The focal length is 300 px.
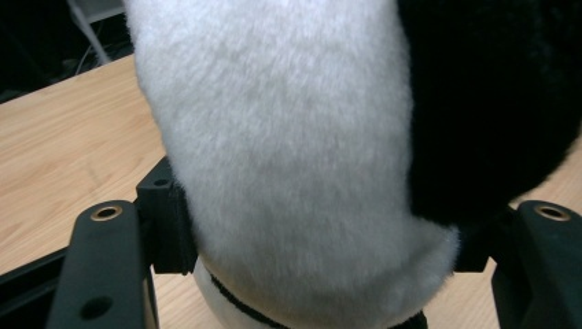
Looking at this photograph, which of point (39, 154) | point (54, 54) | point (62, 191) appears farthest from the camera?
point (54, 54)

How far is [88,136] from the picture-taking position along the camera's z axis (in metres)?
0.345

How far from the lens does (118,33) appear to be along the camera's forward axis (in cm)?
191.4

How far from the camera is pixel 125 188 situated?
0.287 meters

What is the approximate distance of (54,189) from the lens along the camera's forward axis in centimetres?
29.1

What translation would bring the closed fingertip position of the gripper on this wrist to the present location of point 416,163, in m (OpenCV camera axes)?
(0.022, 0.004, -0.044)

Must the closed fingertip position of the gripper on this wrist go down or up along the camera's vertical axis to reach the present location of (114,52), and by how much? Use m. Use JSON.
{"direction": "up", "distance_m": 0.707}

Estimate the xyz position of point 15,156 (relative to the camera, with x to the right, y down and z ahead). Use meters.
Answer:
(-0.305, -0.009, 0.328)

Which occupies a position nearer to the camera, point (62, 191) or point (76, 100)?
point (62, 191)

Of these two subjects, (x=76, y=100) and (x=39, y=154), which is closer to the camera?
(x=39, y=154)

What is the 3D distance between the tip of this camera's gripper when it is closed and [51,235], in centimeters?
26.7

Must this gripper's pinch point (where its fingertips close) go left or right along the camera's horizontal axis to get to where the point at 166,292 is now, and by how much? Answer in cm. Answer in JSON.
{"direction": "left", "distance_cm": 9.5}

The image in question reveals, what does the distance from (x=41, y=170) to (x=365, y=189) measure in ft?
1.221

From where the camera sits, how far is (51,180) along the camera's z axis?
0.301 meters

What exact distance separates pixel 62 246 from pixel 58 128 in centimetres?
18.2

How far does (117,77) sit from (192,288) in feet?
1.168

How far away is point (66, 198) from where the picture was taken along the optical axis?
0.283 m

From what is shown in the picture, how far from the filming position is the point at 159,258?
0.262 feet

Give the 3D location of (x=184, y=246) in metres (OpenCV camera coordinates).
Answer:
(-0.028, 0.021, 0.077)

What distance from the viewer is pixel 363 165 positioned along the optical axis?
0.203 ft

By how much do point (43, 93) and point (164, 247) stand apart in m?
0.476

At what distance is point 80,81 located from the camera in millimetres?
431

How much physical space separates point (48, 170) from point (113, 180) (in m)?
0.079

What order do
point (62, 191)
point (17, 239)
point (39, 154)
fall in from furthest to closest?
point (39, 154) > point (62, 191) > point (17, 239)

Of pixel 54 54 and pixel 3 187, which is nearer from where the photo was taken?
pixel 3 187

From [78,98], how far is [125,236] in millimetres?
434

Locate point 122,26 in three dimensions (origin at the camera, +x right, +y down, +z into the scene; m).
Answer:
(-1.093, -0.898, 1.919)
